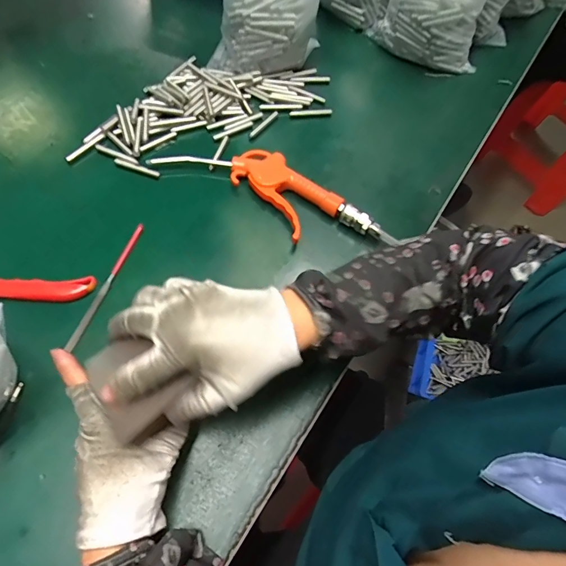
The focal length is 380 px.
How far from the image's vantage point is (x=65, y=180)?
0.47 m

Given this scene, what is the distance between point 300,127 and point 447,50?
0.892 feet

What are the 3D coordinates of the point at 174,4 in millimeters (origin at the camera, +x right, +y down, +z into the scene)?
(-187, -481, 662)

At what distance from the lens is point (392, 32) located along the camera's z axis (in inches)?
23.42

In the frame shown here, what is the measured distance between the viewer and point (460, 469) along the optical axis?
0.22 meters

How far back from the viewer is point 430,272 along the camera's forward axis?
0.973 feet

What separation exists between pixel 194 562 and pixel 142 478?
2.85 inches

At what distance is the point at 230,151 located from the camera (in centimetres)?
49.9

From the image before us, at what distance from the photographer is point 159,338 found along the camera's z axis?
0.26 m

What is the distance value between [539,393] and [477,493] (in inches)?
3.03

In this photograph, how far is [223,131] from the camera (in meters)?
0.51

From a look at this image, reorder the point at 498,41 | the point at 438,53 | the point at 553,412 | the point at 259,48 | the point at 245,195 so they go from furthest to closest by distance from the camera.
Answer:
the point at 498,41 > the point at 438,53 > the point at 259,48 > the point at 245,195 > the point at 553,412

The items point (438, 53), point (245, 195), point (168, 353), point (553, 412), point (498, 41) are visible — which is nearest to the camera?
point (553, 412)

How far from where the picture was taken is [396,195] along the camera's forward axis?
48.0cm

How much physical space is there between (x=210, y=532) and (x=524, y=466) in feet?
0.77

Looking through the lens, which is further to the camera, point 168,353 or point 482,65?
point 482,65

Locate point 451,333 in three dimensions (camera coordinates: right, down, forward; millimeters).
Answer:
(145, 43, 329)

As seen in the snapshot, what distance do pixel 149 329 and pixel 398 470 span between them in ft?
0.65

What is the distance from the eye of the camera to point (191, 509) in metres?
0.30

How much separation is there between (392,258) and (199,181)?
0.894 feet

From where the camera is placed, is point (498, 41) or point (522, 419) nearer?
point (522, 419)

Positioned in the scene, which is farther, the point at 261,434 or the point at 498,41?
the point at 498,41

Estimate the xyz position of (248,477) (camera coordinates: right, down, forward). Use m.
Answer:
(-0.029, 0.160, 0.317)
